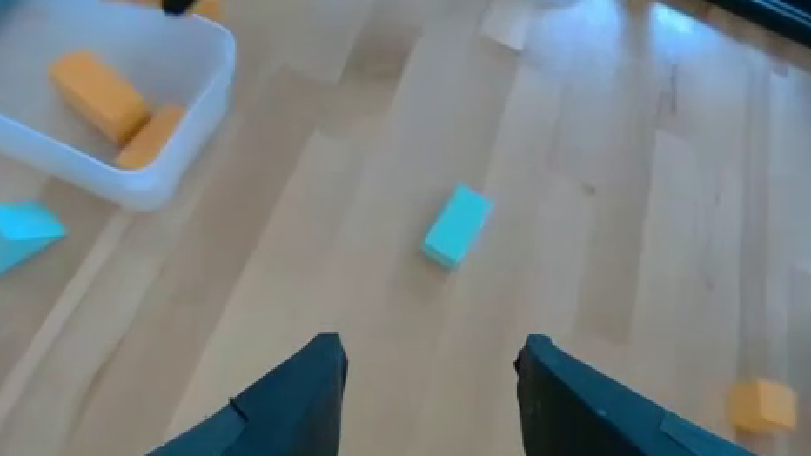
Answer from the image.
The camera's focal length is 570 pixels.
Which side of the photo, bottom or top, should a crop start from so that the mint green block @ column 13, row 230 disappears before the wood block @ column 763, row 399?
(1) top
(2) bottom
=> 1
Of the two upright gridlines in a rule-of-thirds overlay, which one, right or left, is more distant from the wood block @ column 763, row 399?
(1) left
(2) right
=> 1
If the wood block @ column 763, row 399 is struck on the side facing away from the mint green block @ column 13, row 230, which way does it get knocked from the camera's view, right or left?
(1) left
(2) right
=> 1
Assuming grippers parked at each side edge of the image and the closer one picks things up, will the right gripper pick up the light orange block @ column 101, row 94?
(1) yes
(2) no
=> 2
